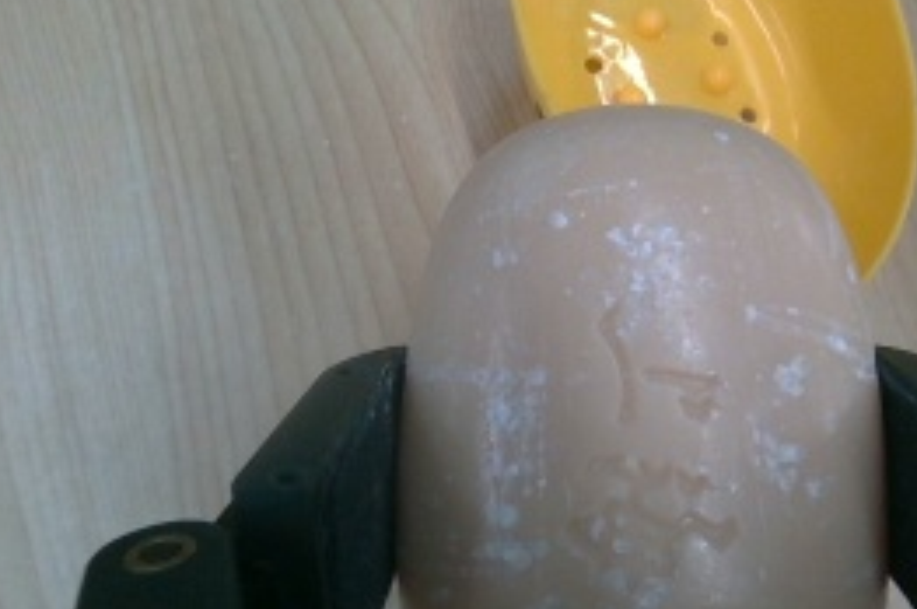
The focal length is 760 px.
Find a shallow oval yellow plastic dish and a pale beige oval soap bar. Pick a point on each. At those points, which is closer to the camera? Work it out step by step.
Shallow oval yellow plastic dish: pixel (750, 33), depth: about 18.4 cm
Pale beige oval soap bar: pixel (642, 442), depth: about 6.9 cm
Comparison: 6.9 < 18.4
Closer: pale beige oval soap bar
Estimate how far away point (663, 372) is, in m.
0.070
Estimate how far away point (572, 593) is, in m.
0.067
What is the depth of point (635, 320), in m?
0.072
